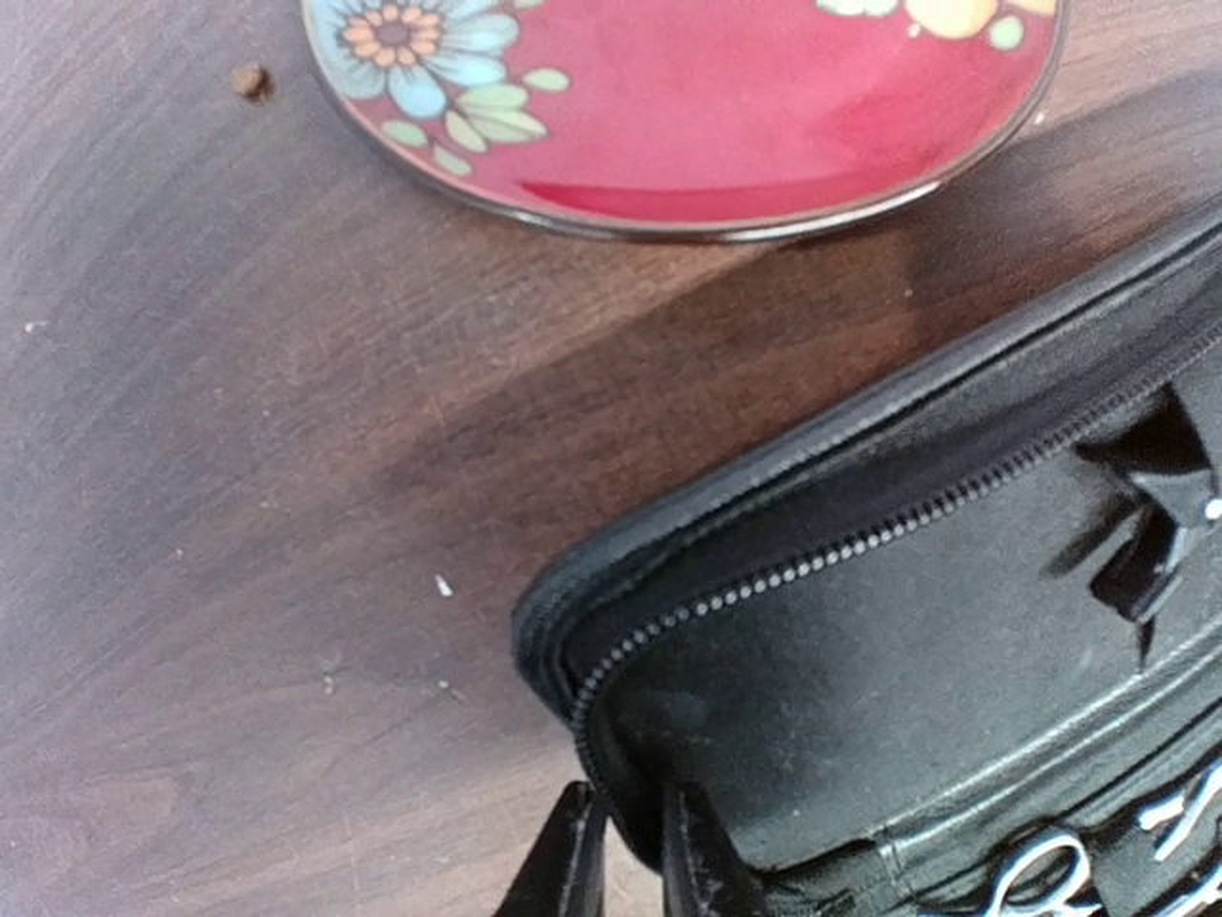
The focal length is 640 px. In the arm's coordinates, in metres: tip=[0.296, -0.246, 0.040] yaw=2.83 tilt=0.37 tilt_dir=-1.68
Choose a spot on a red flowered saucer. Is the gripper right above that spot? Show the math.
Red flowered saucer: pixel (676, 119)
Going straight down, the gripper lands at: (640, 777)
Offset right in the picture ≈ 0.006 m
Offset up in the picture ≈ 0.116 m
Picture right, in the arm's axes = (cos(yaw), sin(yaw)) = (cos(2.83), sin(2.83)) = (-0.952, 0.307)
Picture up, in the arm's axes = (-sin(yaw), cos(yaw)) = (-0.307, -0.952)
Move = offset right * picture right + offset up * picture up = 0.006 * (-0.952, 0.307) + 0.116 * (-0.307, -0.952) = (-0.041, -0.109) m
New position = tip + move = (0.296, -0.246) + (-0.041, -0.109) = (0.255, -0.355) m
Distance to move = sqrt((-0.041)^2 + (-0.109)^2) = 0.116 m
Lined up (within 0.02 m)? 0.116 >= 0.02, so no
